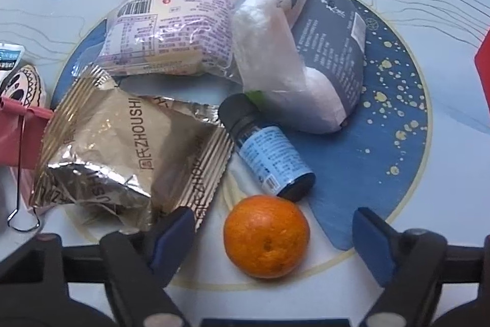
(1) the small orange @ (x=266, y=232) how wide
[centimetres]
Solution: About 3.5 cm across.
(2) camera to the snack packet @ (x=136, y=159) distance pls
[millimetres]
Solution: That's 160 mm.
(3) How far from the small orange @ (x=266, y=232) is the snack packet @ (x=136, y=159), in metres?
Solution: About 0.065 m, straight-line.
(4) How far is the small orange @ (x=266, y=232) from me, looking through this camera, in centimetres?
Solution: The small orange @ (x=266, y=232) sits about 14.8 cm away.
